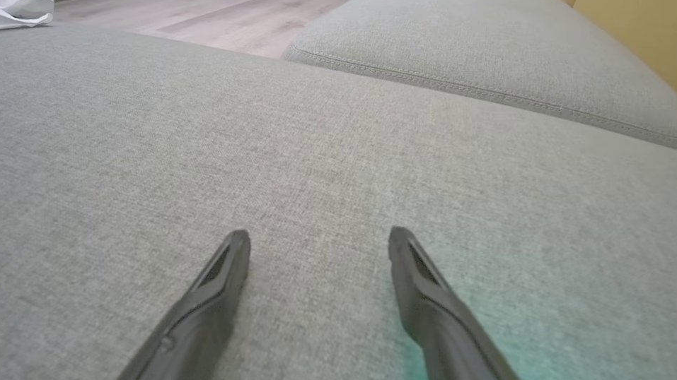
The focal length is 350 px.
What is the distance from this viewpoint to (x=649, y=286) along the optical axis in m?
0.121

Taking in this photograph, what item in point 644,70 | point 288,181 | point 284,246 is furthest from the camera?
point 644,70

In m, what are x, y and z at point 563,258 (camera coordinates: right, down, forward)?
(0.079, 0.024, 0.125)

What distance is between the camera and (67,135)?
14.4 cm

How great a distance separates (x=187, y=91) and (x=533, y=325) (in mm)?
193

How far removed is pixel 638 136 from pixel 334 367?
0.462m

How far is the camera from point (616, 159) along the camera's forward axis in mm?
207

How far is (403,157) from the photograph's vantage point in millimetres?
163

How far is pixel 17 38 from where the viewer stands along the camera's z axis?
0.824 ft

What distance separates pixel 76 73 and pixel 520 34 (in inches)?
20.93

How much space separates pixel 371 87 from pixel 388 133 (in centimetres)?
6.9

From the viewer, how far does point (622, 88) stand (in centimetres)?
42.8

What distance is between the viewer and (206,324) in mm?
70

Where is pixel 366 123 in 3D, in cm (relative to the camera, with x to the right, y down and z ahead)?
(1.5, -3.5, 18.8)

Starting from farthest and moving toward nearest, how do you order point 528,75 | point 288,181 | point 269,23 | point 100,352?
point 269,23 → point 528,75 → point 288,181 → point 100,352

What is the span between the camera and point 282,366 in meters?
0.081

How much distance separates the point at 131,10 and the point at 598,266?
223.2 centimetres

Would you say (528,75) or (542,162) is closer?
(542,162)

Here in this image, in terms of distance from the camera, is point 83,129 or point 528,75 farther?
point 528,75

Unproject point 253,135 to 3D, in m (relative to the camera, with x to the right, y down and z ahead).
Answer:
(-0.040, -0.025, 0.162)

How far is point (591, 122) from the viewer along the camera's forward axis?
0.402 m

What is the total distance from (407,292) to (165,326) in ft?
0.184

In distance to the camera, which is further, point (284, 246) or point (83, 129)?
point (83, 129)
